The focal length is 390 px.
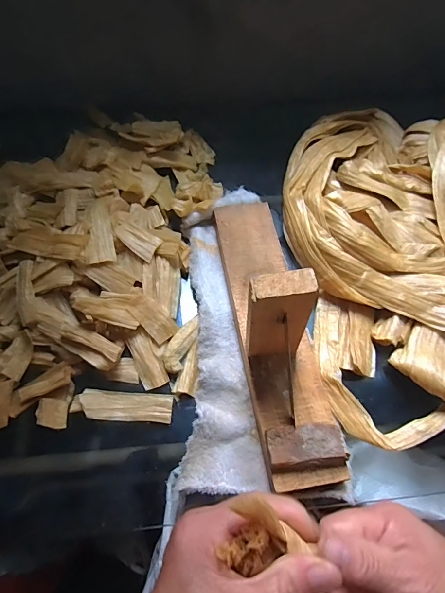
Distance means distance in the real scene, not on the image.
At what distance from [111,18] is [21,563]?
70.0 centimetres

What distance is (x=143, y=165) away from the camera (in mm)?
455

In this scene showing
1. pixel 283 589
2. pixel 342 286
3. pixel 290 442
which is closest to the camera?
pixel 283 589

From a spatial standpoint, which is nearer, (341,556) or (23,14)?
(341,556)

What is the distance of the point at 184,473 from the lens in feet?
1.00

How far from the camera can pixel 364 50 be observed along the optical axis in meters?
0.49

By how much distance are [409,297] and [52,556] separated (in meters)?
0.60

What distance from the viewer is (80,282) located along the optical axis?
361mm

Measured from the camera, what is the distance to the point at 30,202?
41.6cm

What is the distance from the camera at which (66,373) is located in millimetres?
330

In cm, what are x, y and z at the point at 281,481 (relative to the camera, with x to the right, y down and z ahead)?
(4.3, 13.8, 28.6)

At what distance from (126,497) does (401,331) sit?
57.8 cm

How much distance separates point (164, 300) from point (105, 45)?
32.4 centimetres

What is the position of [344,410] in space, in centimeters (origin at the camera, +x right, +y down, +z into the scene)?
(10.1, 9.6, 32.4)

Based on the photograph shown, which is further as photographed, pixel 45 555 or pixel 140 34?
pixel 45 555

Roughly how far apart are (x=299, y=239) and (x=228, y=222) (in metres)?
0.07

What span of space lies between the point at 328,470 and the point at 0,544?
47.3 centimetres

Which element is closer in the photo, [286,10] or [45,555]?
[286,10]

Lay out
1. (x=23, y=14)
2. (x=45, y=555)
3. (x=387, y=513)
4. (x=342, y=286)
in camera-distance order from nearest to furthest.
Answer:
(x=387, y=513) < (x=342, y=286) < (x=23, y=14) < (x=45, y=555)

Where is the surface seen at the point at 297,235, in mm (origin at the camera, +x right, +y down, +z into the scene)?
(74, -60, 393)

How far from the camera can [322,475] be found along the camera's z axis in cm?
28.9

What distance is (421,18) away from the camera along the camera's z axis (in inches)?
18.85

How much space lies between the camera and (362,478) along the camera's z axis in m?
0.39
